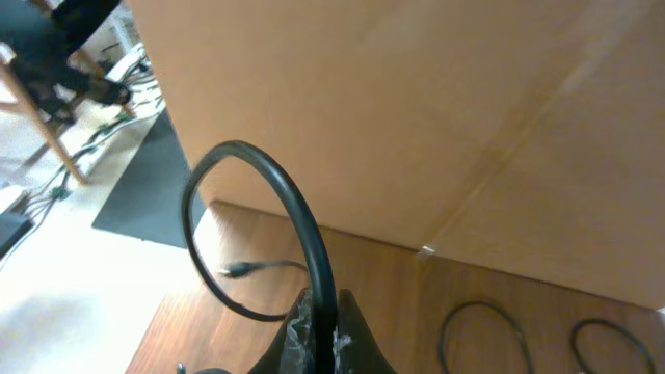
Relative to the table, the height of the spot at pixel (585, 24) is 0.415 m.
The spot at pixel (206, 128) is 0.186 m above the table.
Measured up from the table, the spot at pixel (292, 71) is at 0.309 m.
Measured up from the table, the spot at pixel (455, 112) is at 0.306 m.
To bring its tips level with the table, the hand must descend 0.433 m.
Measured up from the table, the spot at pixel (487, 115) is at 0.312 m.
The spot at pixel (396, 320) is 0.000 m above the table.
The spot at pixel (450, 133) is 0.276 m above the table.
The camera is 0.531 m above the table.
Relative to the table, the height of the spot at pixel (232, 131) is 0.193 m.
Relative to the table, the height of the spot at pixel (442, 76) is 0.343 m.
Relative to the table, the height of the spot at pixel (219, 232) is 0.000 m.
